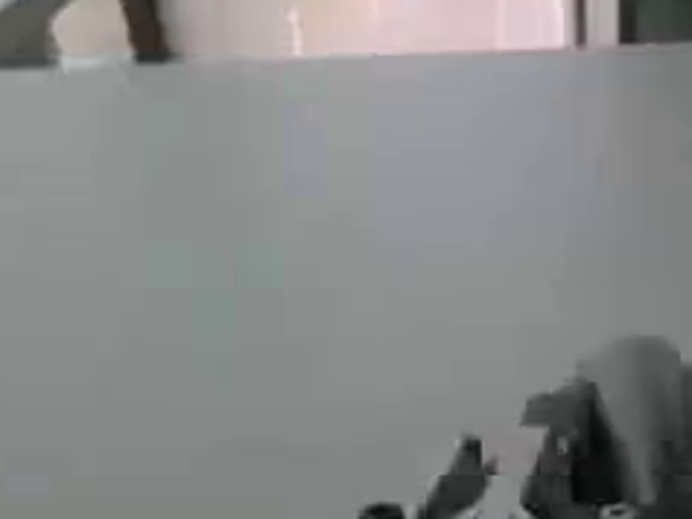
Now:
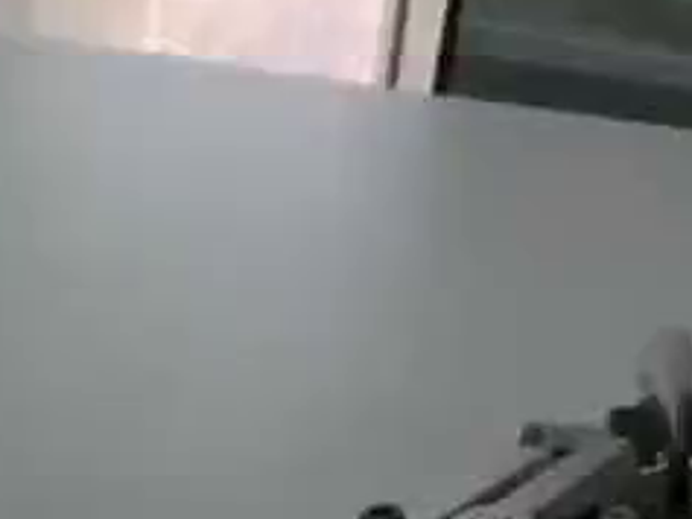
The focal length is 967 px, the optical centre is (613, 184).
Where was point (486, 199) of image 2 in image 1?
[679, 246]
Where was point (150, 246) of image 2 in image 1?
[154, 474]
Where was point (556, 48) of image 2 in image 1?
out of view
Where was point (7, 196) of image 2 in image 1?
out of view
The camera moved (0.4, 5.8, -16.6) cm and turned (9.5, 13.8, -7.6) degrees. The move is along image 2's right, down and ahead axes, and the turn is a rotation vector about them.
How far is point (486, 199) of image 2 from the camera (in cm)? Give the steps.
Same point in image 1: (679, 246)
Lens distortion: small
Without the rotation = (679, 246) rotated by (-9.5, -13.8, 7.6) degrees = (423, 405)
Parallax in y = 405 − 199 = 206 px
Pixels from centre = 405 − 184 = 221 px
Depth = (focal length × move down − pixels from centre × move ahead) ÷ parallax = (967 × 5.8 − 221 × (-16.6)) ÷ 206 = (5608.6 − (-3668.6)) ÷ 206 = 9277.2 ÷ 206 = 45.0 cm
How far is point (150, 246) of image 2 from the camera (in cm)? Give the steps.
Same point in image 1: (154, 474)
Lens distortion: small
Without the rotation = (154, 474) rotated by (-9.5, -13.8, 7.6) degrees = (-282, 632)
Parallax in x = -282 − 150 = -432 px
Pixels from centre = -282 − 613 = -895 px
Depth = (focal length × move right − pixels from centre × move ahead) ÷ parallax = (967 × 0.4 − (-895) × (-16.6)) ÷ (-432) = (386.8 − 14857) ÷ (-432) = -14470.2 ÷ (-432) = 33.5 cm
